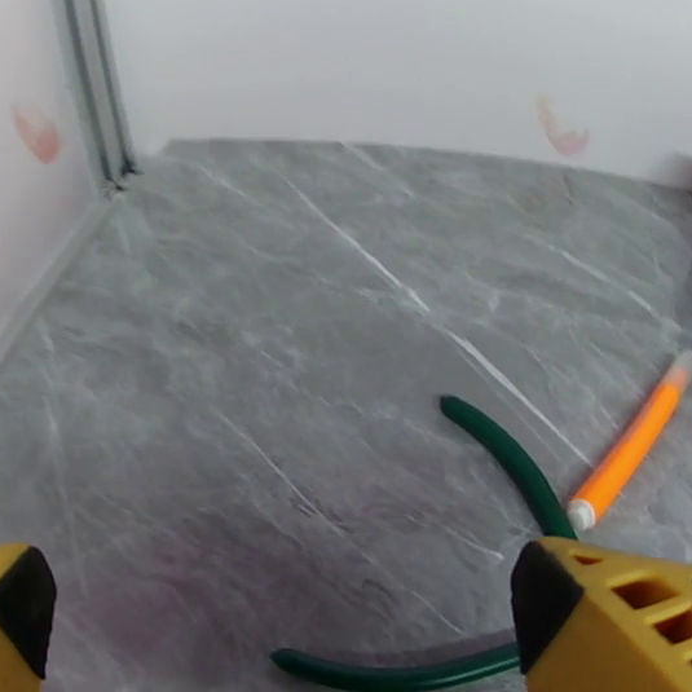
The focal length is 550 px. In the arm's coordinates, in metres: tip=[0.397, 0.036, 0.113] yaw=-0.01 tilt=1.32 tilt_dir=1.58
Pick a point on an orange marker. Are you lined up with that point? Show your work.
Orange marker: at (603, 485)
Spot straight below the gripper: (306, 667)
Gap right in the picture ≈ 0.129 m
Gap up in the picture ≈ 0.057 m
Picture right, in the arm's axes = (cos(yaw), sin(yaw)) = (cos(-0.01), sin(-0.01)) = (1.000, -0.010)
Picture up, in the arm's axes = (-sin(yaw), cos(yaw)) = (0.010, 1.000)
Move = gap right · picture right + gap up · picture up = 0.129 · (1.000, -0.010) + 0.057 · (0.010, 1.000) = (0.130, 0.056) m
New position = tip + move = (0.397, 0.036) + (0.130, 0.056) = (0.527, 0.092) m
Length of the move = √(0.130² + 0.056²) = 0.142 m
Lined up (within 0.02 m)? 0.142 ≥ 0.02, so no
